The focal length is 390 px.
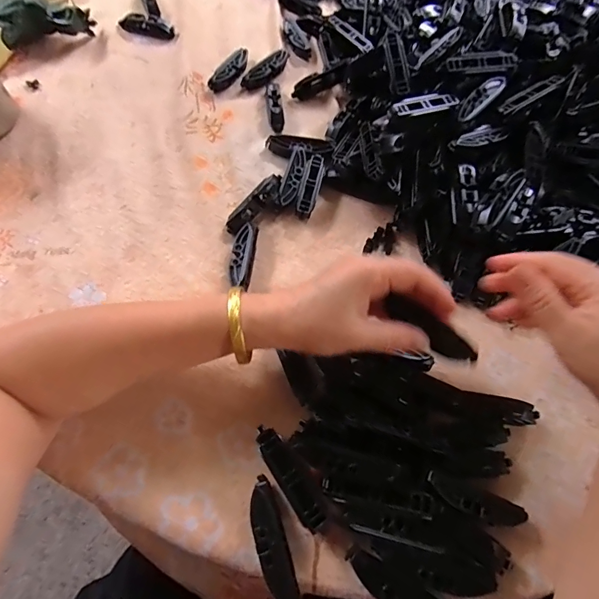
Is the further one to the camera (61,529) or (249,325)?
(61,529)

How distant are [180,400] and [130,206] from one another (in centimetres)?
21.3

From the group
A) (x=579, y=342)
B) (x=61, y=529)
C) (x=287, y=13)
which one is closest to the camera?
(x=579, y=342)

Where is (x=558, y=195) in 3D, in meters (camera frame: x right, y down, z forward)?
(0.248, -0.100, 0.374)

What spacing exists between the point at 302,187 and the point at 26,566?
1046mm

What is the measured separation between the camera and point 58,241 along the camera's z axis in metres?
0.38

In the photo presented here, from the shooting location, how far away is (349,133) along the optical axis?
1.415 ft

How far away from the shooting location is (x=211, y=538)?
27.6cm

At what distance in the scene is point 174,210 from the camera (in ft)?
1.32

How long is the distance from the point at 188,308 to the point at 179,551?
7.58 inches

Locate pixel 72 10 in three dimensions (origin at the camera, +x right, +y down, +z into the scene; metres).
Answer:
(-0.289, -0.368, 0.498)

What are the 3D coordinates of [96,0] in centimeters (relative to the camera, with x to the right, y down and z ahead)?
(-29.4, -43.3, 56.6)

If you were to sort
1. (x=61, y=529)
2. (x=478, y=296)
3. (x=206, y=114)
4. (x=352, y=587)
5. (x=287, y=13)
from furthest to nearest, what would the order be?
(x=61, y=529) > (x=287, y=13) > (x=206, y=114) > (x=478, y=296) > (x=352, y=587)

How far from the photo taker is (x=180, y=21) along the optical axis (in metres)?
0.55

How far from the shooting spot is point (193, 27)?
538 millimetres

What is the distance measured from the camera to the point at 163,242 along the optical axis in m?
0.38

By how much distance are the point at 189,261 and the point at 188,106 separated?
20.9cm

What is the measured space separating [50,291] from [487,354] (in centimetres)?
39.4

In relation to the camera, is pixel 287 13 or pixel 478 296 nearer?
pixel 478 296

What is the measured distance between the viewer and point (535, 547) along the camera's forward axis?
276 mm

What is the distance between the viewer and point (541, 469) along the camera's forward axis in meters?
0.30

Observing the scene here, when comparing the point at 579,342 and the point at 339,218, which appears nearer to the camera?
the point at 579,342

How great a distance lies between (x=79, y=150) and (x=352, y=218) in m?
0.31
